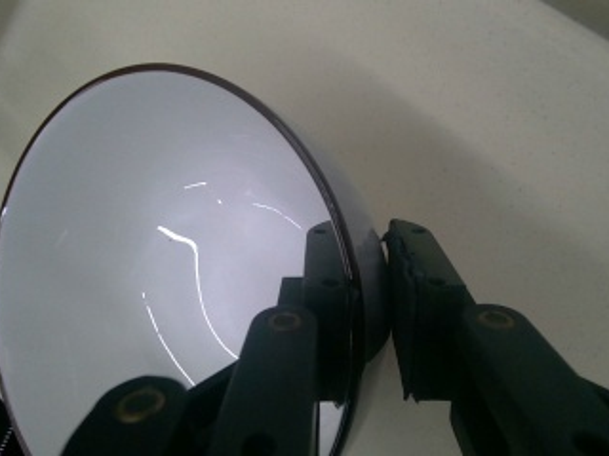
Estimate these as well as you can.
The distance between the lens and the white bowl at (164,257) is 6 inches.
The z-distance from the camera to pixel (389,287) is 4 inches.
The z-distance from the camera to pixel (67,217) is 4 inches.
Of pixel (471,67) and pixel (314,344), the more remote from the camera is pixel (471,67).
The actual distance between the white bowl at (164,257) and pixel (471,67) is close to 5 inches.
The depth of pixel (524,37) is 5 inches.
